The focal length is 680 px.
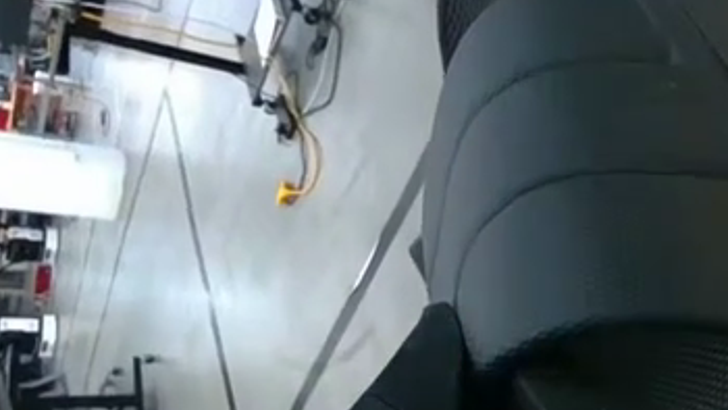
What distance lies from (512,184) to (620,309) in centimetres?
2.7

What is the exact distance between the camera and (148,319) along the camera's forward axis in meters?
5.143

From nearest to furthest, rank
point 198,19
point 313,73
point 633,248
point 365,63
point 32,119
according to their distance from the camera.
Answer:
1. point 633,248
2. point 365,63
3. point 313,73
4. point 198,19
5. point 32,119

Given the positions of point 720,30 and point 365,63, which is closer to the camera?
point 720,30

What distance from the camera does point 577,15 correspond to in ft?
0.365

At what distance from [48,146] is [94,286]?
132.4cm

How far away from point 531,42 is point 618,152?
2.7cm

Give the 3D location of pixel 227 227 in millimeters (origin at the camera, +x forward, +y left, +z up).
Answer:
(3916, 768, -132)

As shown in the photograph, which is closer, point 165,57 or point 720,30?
point 720,30

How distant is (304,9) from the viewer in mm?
3091

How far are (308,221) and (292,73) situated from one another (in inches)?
31.15

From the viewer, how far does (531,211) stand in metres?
0.095

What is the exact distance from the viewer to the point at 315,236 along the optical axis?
2882 millimetres

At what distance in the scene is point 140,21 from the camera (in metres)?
3.379

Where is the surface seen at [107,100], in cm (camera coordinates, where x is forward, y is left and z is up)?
(621.6, 227.7, 92.5)

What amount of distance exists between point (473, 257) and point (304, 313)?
2.840m

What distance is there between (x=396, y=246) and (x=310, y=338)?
731 mm

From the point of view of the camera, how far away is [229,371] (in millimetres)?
3611

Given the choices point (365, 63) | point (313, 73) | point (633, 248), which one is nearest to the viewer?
point (633, 248)

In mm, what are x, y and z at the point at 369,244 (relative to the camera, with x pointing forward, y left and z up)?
(2459, -24, -144)

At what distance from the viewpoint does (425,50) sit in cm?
227.9

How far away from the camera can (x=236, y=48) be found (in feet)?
12.095

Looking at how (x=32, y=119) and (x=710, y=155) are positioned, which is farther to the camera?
(x=32, y=119)
